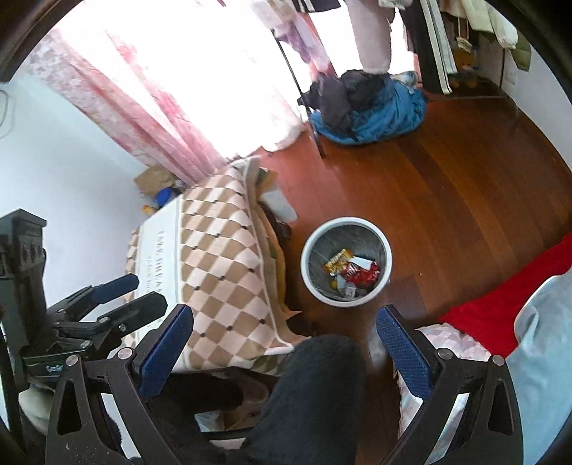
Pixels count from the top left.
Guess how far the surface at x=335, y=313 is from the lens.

78.8 cm

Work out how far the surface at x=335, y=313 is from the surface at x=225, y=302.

47.0 cm

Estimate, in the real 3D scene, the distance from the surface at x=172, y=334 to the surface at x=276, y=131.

125.5 cm

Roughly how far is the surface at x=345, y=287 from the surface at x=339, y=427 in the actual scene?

53.0 cm

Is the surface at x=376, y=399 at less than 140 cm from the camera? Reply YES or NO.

YES

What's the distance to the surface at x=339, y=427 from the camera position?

23.4 cm

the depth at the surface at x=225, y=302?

47.4 cm

